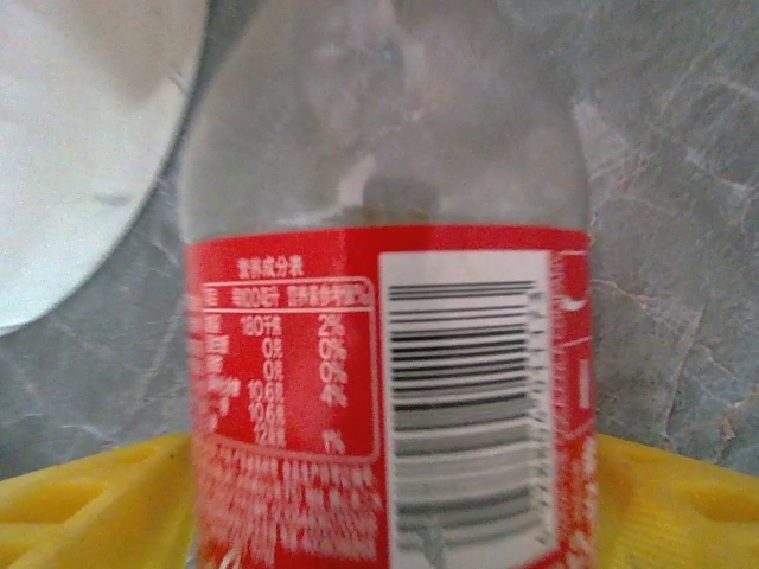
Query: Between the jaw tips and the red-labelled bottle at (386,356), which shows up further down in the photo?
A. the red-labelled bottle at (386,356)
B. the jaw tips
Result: B
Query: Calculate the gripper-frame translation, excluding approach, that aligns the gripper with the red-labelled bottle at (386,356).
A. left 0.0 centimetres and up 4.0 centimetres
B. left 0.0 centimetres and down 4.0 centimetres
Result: A
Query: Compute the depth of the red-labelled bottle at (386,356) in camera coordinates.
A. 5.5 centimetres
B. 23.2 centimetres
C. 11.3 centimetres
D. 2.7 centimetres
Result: A
